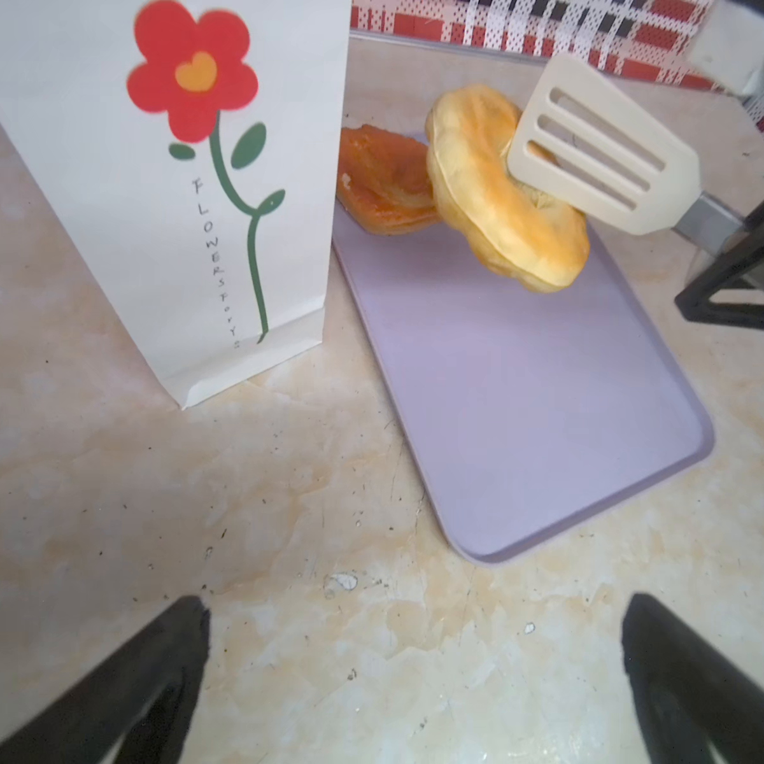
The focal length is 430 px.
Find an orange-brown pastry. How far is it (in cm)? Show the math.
Position in the image: (384, 179)
Edge pixels: (373, 126), (394, 235)
Size in the image = √((394 − 373)² + (235 − 126)²) = 111 px
True size ≈ 9.3 cm
Distance from the camera = focal length × true size / size in the image = 430 × 9.3 / 111 = 36.0 cm
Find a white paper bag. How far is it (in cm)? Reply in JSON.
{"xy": [111, 198], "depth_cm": 14.8}
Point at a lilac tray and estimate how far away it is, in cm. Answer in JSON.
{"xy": [522, 396], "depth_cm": 35.1}
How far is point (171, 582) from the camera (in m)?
0.248
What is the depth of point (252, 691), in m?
0.236
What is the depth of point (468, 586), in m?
0.285
